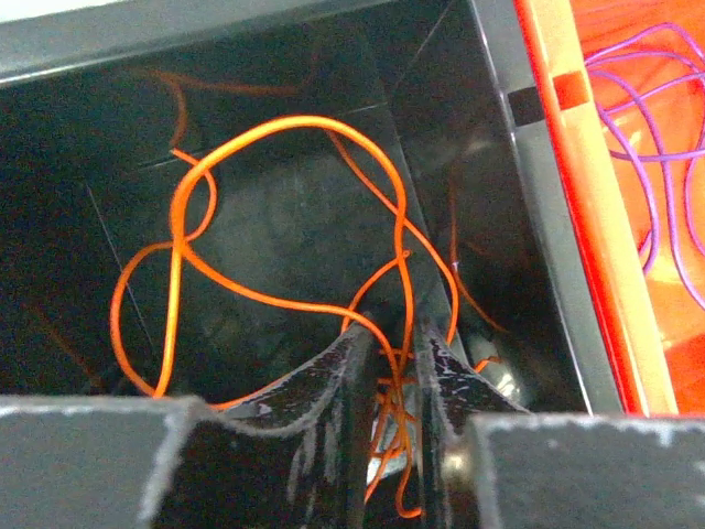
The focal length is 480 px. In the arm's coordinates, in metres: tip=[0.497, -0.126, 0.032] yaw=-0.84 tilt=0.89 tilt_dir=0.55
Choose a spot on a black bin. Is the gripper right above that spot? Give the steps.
Black bin: pixel (15, 220)
Where the gripper would land: (387, 317)
Gap right in the image ≈ -0.089 m
Gap up in the image ≈ 0.027 m
Image right, in the arm's axes = (cos(yaw), sin(yaw)) = (cos(-0.84), sin(-0.84)) = (0.667, -0.745)
Image up, in the arm's axes = (-sin(yaw), cos(yaw)) = (0.745, 0.667)
Move = gap right × image right + gap up × image up = -0.089 × (0.667, -0.745) + 0.027 × (0.745, 0.667) = (-0.039, 0.084) m
Goal = tip + move = (0.497, -0.126) + (-0.039, 0.084) = (0.458, -0.042) m
Distance to move = √((-0.039)² + 0.084²) = 0.093 m
Lined up (within 0.02 m)? 0.093 ≥ 0.02, so no
